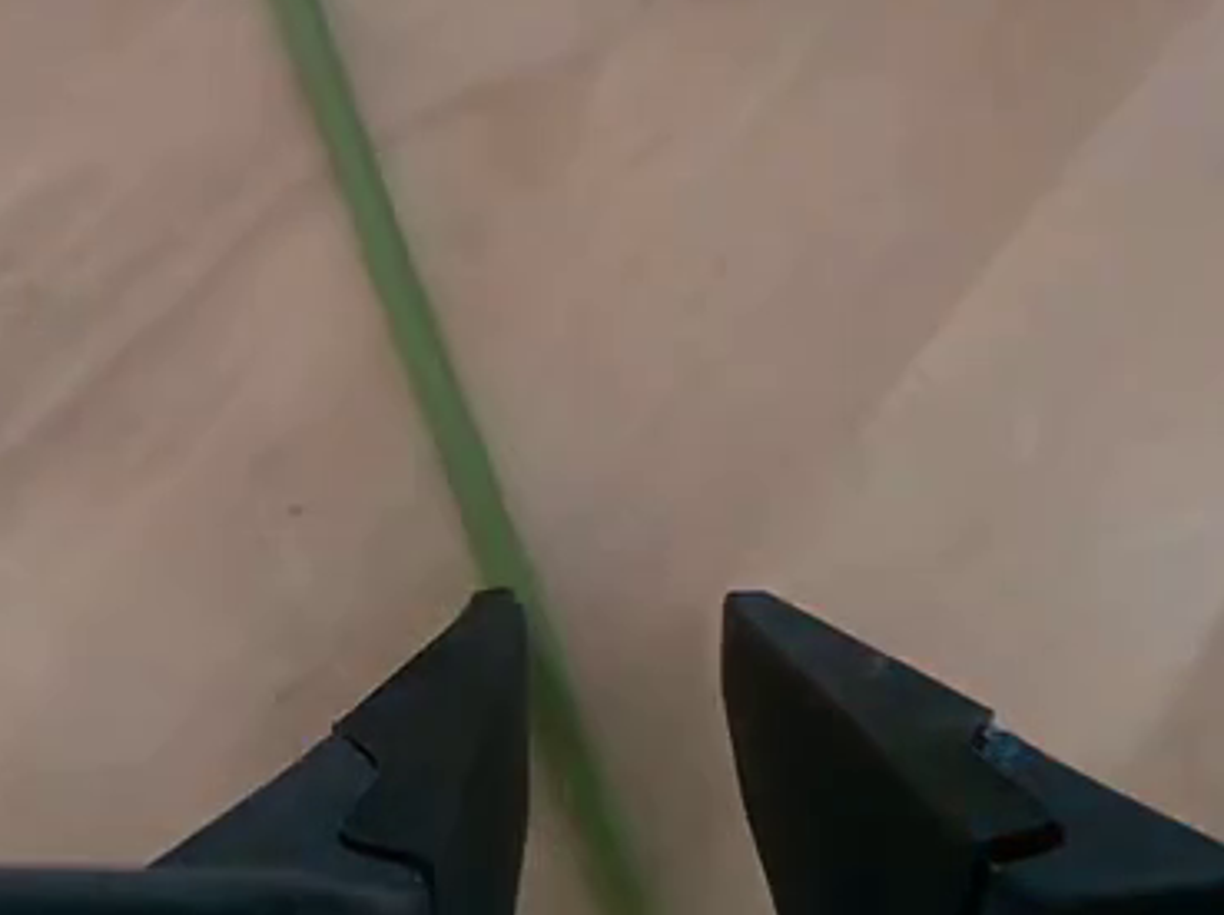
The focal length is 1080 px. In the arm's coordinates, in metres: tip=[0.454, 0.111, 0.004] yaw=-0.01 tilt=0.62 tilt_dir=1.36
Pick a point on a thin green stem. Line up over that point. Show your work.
Thin green stem: pixel (399, 326)
Where the gripper would land: (599, 664)
Error right in the image ≈ -0.023 m
Error up in the image ≈ 0.039 m
Image right, in the arm's axes = (cos(yaw), sin(yaw)) = (cos(-0.01), sin(-0.01)) = (1.000, -0.010)
Image up, in the arm's axes = (-sin(yaw), cos(yaw)) = (0.010, 1.000)
Move = error right × image right + error up × image up = -0.023 × (1.000, -0.010) + 0.039 × (0.010, 1.000) = (-0.023, 0.039) m
New position = tip + move = (0.454, 0.111) + (-0.023, 0.039) = (0.431, 0.150) m
Distance to move = √((-0.023)² + 0.039²) = 0.045 m
Lined up to begin with (within 0.02 m)? 0.045 ≥ 0.02, so no
